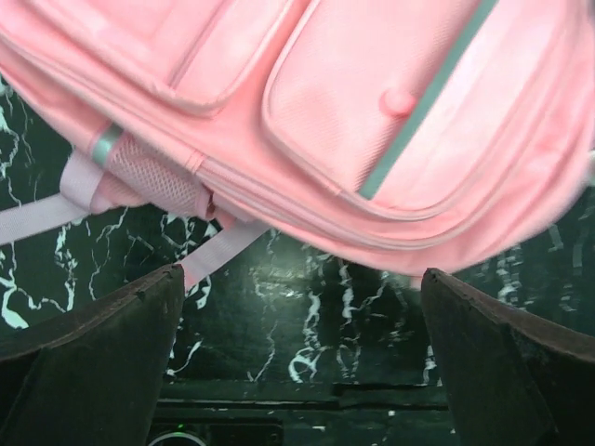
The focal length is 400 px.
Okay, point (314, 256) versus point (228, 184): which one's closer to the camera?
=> point (228, 184)
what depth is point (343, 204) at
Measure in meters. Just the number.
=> 0.261
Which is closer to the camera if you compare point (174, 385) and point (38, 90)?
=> point (38, 90)
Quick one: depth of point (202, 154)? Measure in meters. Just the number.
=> 0.258
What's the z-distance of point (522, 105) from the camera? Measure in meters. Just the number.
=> 0.264
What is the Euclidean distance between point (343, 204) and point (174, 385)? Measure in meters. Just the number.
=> 0.250
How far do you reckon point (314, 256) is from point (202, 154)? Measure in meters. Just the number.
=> 0.164
